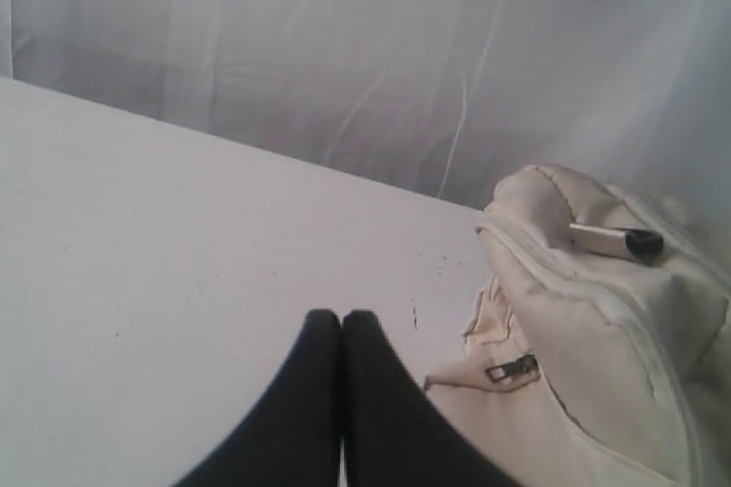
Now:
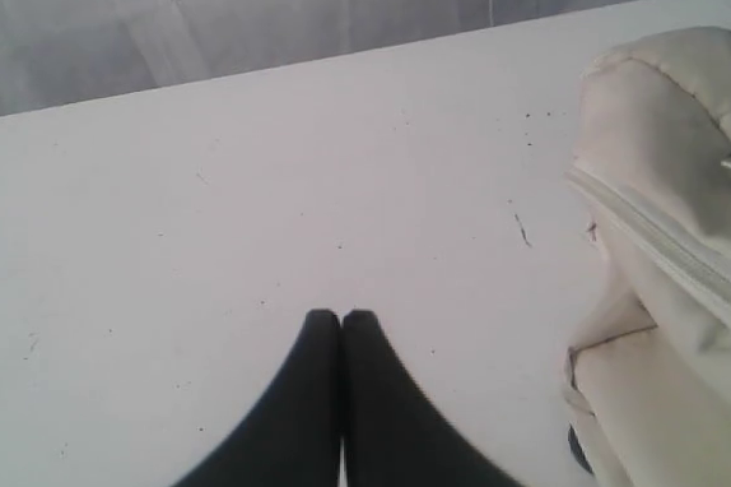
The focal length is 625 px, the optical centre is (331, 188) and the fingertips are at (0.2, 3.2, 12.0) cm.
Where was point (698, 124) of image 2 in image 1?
[564, 212]
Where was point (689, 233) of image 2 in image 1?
[540, 246]
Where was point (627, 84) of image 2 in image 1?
[531, 181]
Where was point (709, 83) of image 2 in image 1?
[576, 196]
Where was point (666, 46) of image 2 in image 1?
[561, 170]
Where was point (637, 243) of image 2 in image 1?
[508, 245]
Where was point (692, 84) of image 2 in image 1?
[567, 193]
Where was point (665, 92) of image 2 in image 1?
[551, 192]
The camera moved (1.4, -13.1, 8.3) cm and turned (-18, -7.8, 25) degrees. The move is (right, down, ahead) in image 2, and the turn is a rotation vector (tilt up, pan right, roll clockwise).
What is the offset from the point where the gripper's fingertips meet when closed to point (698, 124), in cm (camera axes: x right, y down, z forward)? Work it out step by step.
In image 1: (564, 212)
Lens distortion: small
Corrected for the turn = (564, 212) rotated by (18, 7.8, -25) degrees = (625, -125)
Disparity in y = -125 - 124 = -249 px
Pixels from centre = -125 - 188 = -313 px
Depth = (focal length * move down - pixels from centre * move ahead) / disparity = (625 * (-13.1) - (-313) * 8.3) / (-249) = (-8187.5 - (-2597.9)) / (-249) = -5589.6 / (-249) = 22.4 cm
Right of the camera: about 13.0 cm
Down from the camera: about -2.3 cm
From the fingertips = (right, down, depth) - fingertips = (13.0, -2.3, 22.4) - (0.2, 3.2, 12.0) = (12.8, -5.5, 10.4) cm
Between the fingers? no
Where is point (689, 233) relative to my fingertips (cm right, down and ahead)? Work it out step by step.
In image 1: (540, 246)
Lens distortion: small
Corrected for the turn = (540, 246) rotated by (18, 7.8, -25) degrees = (610, -75)
Disparity in y = -75 - 233 = -308 px
Pixels from centre = -75 - 188 = -263 px
Depth = (focal length * move down - pixels from centre * move ahead) / disparity = (625 * (-13.1) - (-263) * 8.3) / (-308) = (-8187.5 - (-2182.9)) / (-308) = -6004.6 / (-308) = 19.5 cm
Right of the camera: about 11.0 cm
Down from the camera: about 1.4 cm
From the fingertips = (right, down, depth) - fingertips = (11.0, 1.4, 19.5) - (0.2, 3.2, 12.0) = (10.8, -1.8, 7.5) cm
Between the fingers? no
